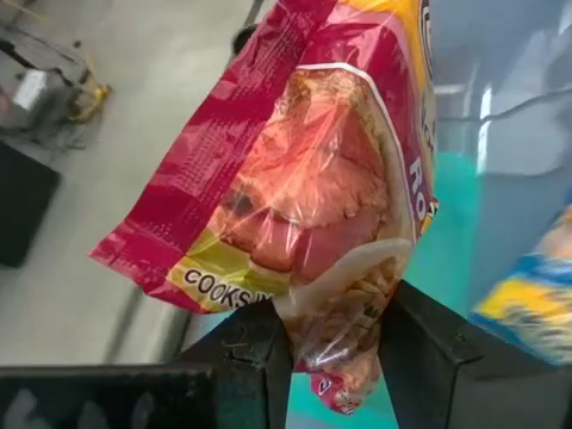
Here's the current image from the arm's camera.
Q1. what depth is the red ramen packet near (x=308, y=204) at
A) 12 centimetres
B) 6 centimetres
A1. B

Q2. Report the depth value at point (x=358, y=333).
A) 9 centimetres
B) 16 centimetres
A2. A

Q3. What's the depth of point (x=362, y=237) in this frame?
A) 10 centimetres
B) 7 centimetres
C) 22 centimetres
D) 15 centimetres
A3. B

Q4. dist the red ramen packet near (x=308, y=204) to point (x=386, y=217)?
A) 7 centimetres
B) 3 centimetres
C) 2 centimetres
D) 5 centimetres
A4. C

